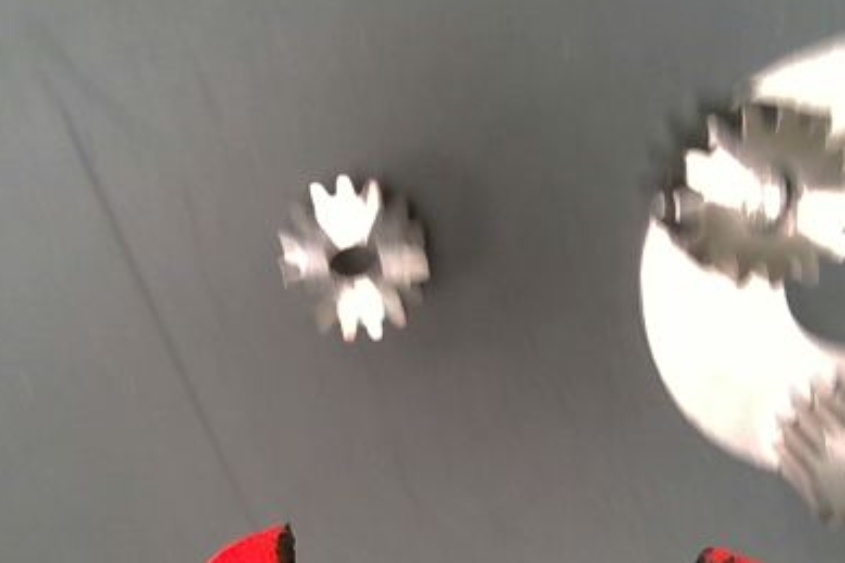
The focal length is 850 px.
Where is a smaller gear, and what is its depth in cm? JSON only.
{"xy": [350, 248], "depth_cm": 24.8}
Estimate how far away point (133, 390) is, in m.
0.29
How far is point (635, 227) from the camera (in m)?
0.27
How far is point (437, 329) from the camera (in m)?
0.28
